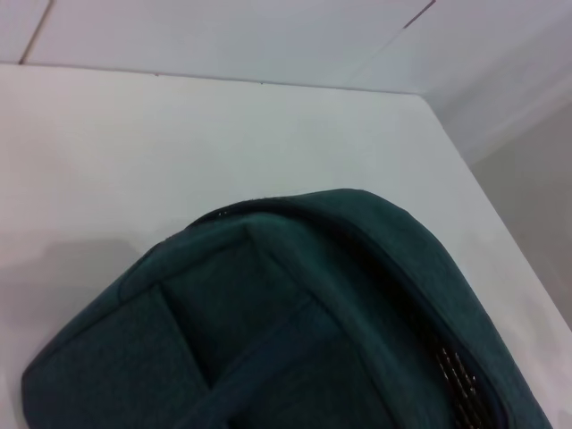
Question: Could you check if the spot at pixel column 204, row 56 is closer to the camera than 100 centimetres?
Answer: yes

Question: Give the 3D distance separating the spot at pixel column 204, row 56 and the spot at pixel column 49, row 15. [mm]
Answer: Taking depth into account, the spot at pixel column 204, row 56 and the spot at pixel column 49, row 15 are 148 millimetres apart.

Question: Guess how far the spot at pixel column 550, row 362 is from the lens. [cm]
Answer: From where the picture was taken, the spot at pixel column 550, row 362 is about 69.4 centimetres away.

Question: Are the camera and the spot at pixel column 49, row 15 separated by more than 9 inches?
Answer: yes

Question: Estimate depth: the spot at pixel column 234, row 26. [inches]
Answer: The z-distance from the camera to the spot at pixel column 234, row 26 is 17.9 inches.

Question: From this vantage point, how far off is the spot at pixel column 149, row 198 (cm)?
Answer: The depth of the spot at pixel column 149, row 198 is 39.7 centimetres.

